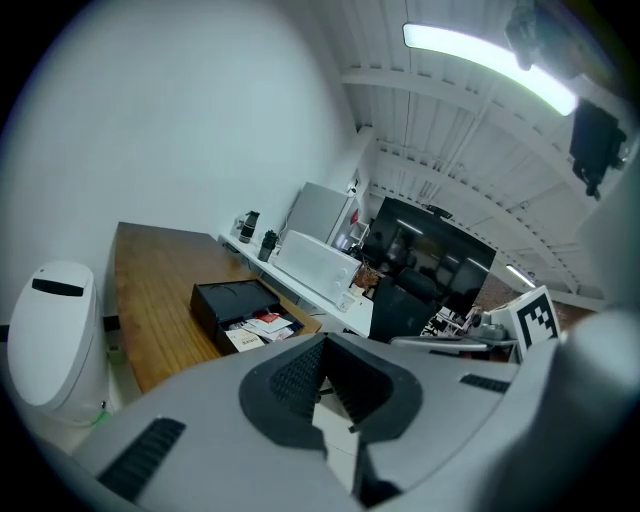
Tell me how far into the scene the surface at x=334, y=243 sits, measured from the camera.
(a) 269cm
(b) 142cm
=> b
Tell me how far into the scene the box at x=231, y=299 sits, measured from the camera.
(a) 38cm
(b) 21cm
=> a
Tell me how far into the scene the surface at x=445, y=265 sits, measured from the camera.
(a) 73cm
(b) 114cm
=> b
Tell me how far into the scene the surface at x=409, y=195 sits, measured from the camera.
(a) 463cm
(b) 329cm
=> b
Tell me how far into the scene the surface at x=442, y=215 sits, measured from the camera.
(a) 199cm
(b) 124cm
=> b
